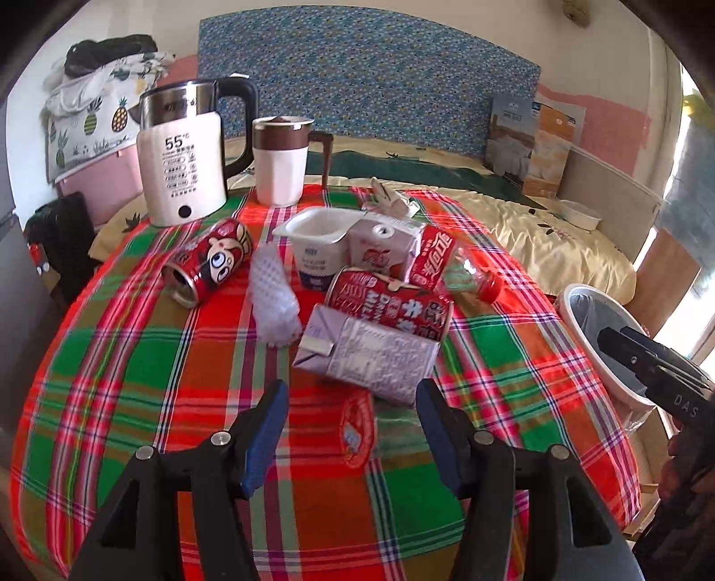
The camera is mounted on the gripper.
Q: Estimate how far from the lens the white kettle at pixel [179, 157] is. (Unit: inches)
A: 10.7 in.
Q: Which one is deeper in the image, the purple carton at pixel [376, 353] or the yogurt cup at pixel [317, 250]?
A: The yogurt cup is the more distant one.
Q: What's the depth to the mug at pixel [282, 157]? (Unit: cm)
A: The depth is 32.8 cm.
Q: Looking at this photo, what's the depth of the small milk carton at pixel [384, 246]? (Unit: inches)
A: The depth is 7.8 in.
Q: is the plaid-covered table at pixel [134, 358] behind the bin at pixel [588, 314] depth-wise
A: No.
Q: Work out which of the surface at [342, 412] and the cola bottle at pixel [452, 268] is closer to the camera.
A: Pretty sure it's the surface at [342, 412].
